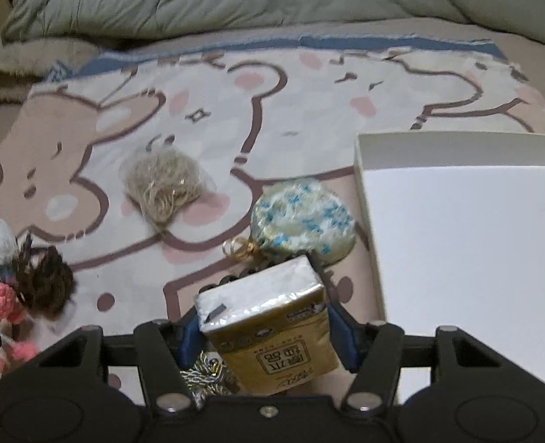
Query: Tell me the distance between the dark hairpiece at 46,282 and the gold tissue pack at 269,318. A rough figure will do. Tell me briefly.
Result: Just about 25 cm.
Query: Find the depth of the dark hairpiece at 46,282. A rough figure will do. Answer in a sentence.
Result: It's 25 cm away.
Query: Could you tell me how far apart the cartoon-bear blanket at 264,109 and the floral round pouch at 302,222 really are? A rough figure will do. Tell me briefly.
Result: Around 20 cm, point to point.
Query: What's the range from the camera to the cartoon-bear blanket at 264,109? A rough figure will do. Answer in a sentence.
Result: It's roughly 40 cm from the lens.
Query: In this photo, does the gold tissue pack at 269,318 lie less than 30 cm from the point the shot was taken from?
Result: Yes
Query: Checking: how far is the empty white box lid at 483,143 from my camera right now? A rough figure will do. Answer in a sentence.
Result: The empty white box lid at 483,143 sits about 29 cm away.
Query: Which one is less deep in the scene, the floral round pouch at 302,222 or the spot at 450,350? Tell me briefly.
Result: The spot at 450,350, by the look of it.
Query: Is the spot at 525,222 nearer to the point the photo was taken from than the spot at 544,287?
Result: No
